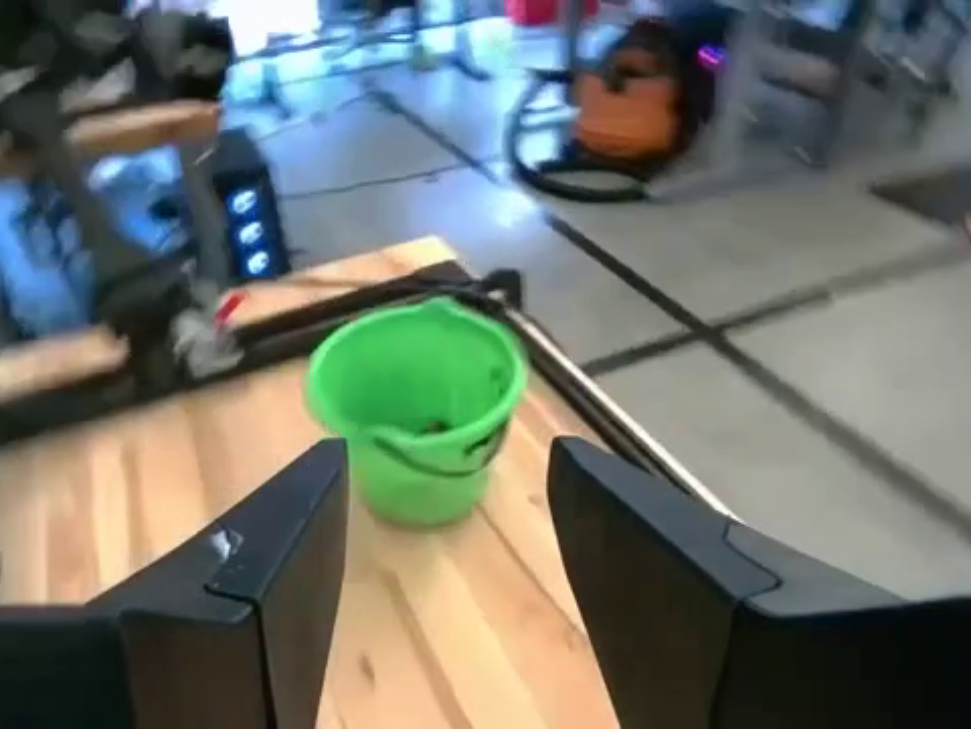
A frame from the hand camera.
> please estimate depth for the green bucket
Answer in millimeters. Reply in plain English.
Looks like 597 mm.
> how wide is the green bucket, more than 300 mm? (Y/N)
N
